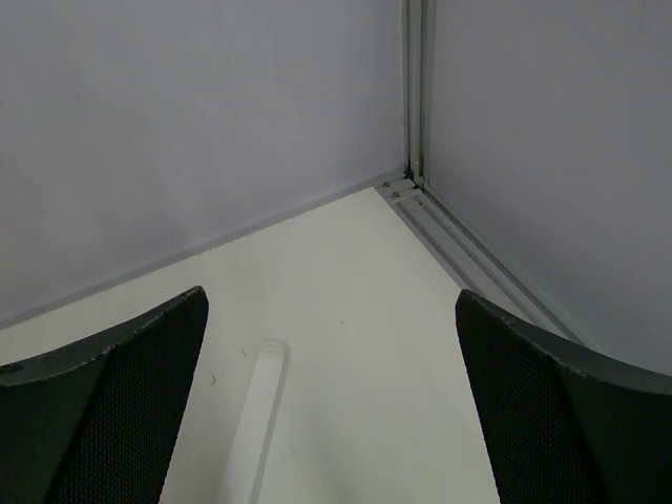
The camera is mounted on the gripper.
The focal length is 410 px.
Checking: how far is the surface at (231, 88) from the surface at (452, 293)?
roughly 35 centimeters

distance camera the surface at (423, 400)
Looks like 39 centimeters.

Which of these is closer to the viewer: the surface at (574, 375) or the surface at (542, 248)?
That's the surface at (574, 375).

